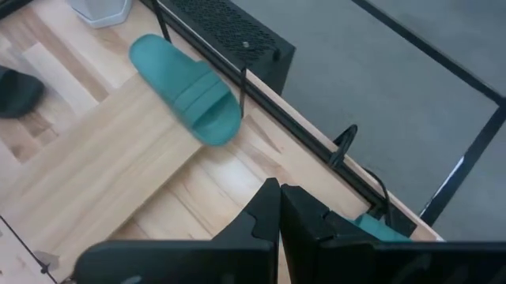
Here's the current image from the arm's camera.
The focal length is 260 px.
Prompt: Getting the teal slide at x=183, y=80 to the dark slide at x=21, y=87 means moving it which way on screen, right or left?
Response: left

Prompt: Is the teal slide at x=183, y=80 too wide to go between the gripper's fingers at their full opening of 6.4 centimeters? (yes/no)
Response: yes

